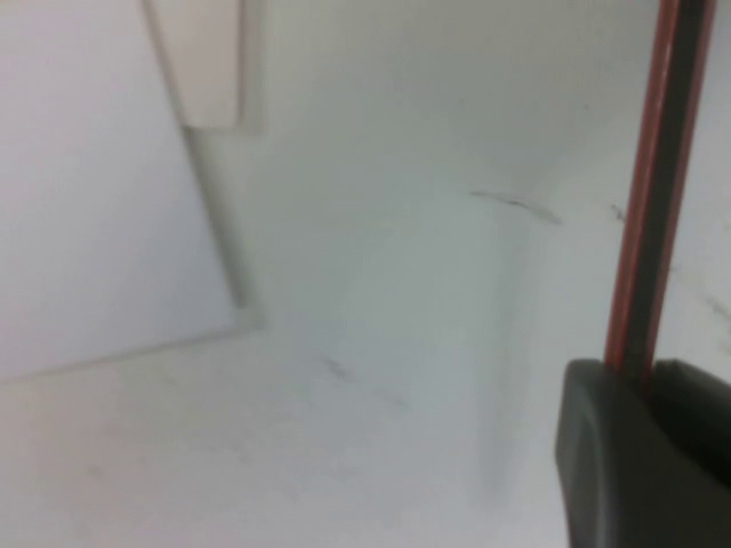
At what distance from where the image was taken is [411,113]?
0.642 ft

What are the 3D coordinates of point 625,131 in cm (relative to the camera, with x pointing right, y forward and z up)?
(7.2, 18.7, 4.0)

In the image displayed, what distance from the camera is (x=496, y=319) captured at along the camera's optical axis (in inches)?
7.93

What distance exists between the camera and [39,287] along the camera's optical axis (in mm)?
225

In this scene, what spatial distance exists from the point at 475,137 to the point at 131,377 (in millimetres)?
132

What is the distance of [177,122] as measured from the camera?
0.208m

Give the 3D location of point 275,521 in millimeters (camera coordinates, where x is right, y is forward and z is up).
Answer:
(-26, 223, -77)

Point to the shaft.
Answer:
(645, 194)

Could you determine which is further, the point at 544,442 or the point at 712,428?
the point at 544,442

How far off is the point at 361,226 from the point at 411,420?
0.201ft

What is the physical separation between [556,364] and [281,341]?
8.2 centimetres

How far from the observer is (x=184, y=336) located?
0.719 ft

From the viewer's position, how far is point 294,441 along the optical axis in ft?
0.715

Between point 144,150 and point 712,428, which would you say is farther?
point 144,150

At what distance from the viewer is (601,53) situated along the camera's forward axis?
0.185 meters

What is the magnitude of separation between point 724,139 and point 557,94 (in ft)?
0.147

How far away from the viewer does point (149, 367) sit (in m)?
0.223
